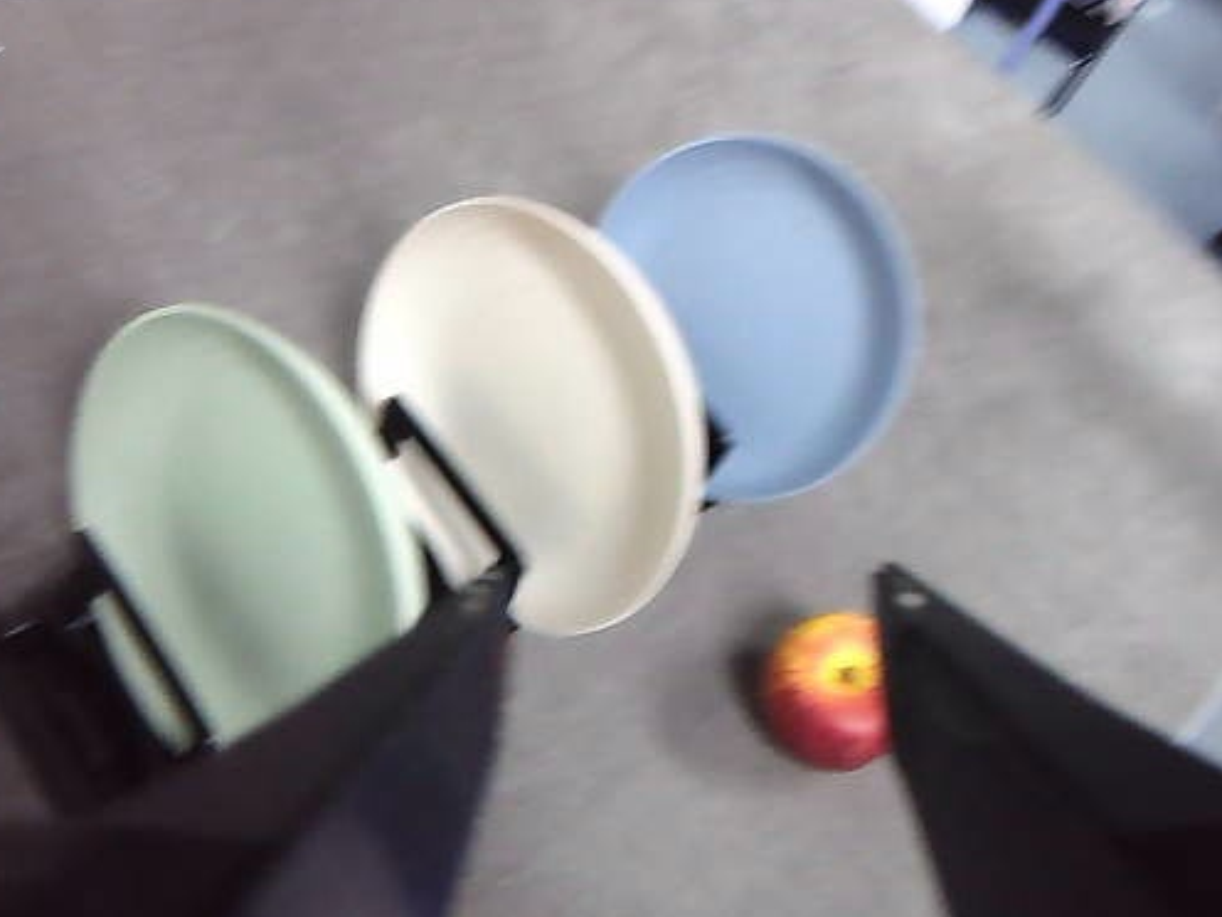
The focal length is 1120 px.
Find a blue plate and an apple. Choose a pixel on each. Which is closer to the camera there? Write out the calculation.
Blue plate: at (777, 260), depth: about 60.8 cm
Apple: at (826, 711), depth: about 52.5 cm
Comparison: 52.5 < 60.8
Closer: apple
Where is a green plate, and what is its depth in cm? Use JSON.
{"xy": [235, 499], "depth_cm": 44.7}
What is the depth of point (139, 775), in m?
0.446
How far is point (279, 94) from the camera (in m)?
0.716
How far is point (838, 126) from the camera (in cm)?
89.2
